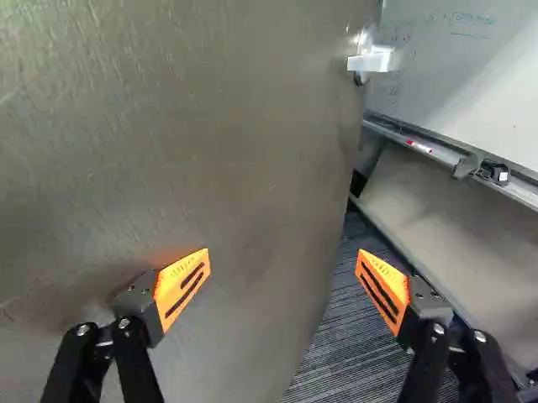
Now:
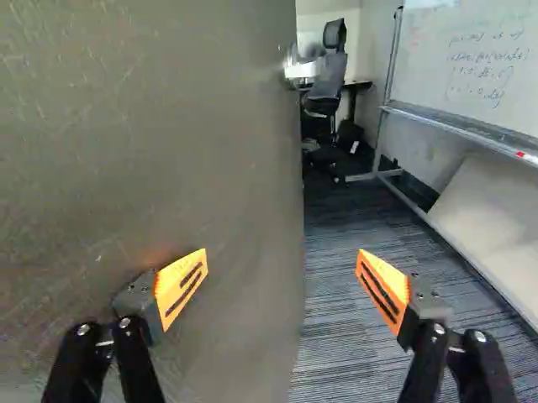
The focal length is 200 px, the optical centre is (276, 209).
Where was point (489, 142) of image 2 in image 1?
[389, 133]
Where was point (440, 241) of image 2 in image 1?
[364, 219]
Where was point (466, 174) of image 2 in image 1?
[383, 161]
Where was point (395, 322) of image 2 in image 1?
on the gripper
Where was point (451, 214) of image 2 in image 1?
[374, 197]
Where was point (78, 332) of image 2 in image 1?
on the gripper
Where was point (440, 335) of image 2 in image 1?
on the gripper
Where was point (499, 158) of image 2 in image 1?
[404, 147]
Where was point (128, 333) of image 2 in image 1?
on the gripper
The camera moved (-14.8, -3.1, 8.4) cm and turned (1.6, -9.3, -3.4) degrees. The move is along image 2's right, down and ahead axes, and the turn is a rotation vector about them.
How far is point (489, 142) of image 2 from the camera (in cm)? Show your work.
In image 1: (389, 133)
Lens distortion: too large to triangulate
Estimated depth ≈ 79.2 cm
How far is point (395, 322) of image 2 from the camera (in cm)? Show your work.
In image 1: it moves with the camera, so can't triangulate
Estimated depth ≈ 12.3 cm
